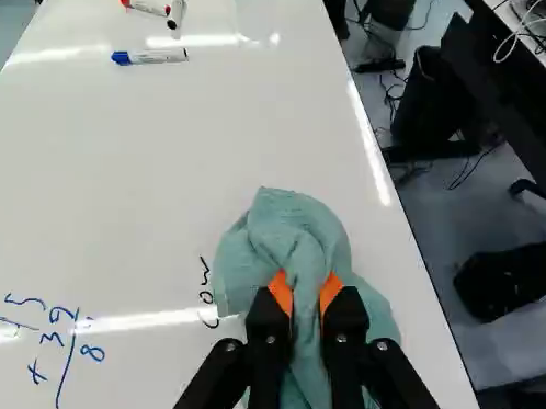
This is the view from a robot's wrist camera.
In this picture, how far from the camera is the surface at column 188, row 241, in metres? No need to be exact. The camera is 0.31 metres from the surface at column 188, row 241.
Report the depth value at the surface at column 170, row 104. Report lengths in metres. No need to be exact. Looks like 0.44 metres.
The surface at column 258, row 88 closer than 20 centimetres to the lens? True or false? false
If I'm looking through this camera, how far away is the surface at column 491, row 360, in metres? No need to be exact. About 0.82 metres.
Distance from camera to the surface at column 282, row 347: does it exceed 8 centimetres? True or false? true
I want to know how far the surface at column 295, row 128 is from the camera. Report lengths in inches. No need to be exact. Looks like 16 inches.
